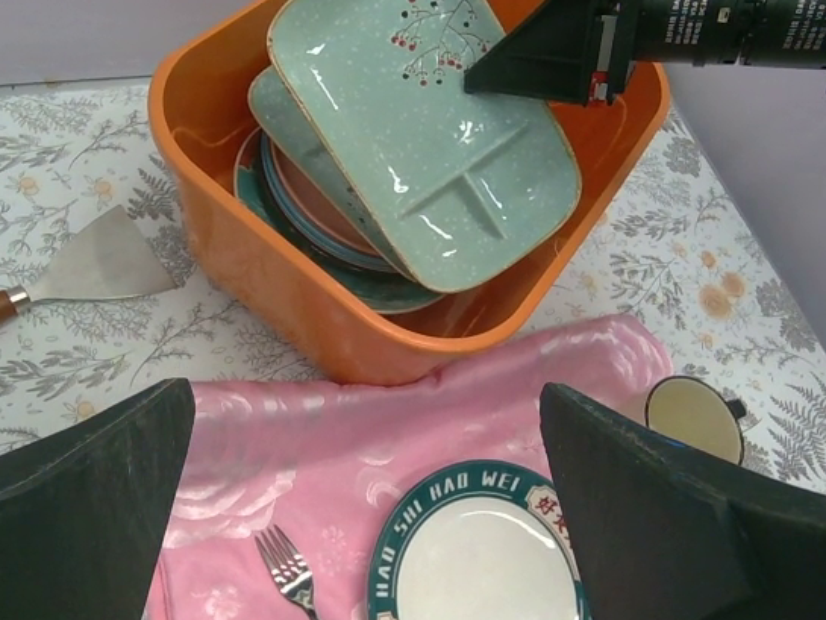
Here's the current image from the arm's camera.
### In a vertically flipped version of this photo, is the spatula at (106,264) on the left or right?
left

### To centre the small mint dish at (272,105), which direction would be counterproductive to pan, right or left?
right

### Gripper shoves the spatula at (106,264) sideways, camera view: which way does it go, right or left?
left

